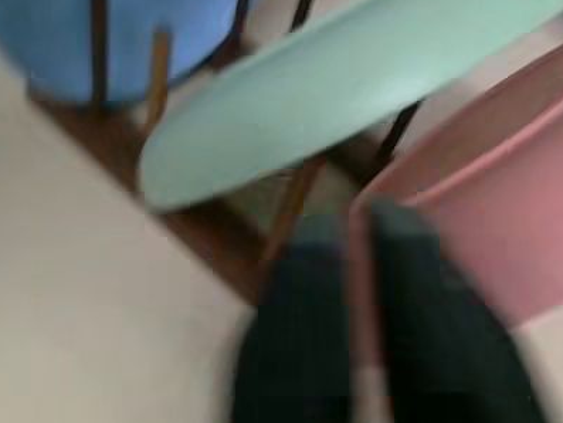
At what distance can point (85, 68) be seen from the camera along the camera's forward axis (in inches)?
10.39

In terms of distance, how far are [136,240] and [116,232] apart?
0.034 feet

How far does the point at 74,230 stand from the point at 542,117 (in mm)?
209

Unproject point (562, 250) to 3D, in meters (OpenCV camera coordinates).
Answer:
(0.055, 0.008, 0.109)

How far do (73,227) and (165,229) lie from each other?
42mm

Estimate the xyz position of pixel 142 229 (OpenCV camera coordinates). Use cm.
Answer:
(-6.6, 0.8, 27.1)

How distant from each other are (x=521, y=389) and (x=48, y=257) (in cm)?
23.0

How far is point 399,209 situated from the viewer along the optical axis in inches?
3.35

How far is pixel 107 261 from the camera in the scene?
0.844 feet

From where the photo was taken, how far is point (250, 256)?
0.26 meters

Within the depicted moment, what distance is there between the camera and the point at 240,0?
30.3 centimetres

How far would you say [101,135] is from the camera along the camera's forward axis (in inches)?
10.92

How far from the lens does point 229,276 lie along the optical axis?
0.25m

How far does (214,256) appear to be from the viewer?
0.833 ft

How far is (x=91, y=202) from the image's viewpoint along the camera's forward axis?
0.898 feet

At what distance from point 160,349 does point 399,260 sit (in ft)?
0.60

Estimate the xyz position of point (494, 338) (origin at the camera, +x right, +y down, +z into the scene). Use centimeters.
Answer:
(2.5, 1.5, 6.5)
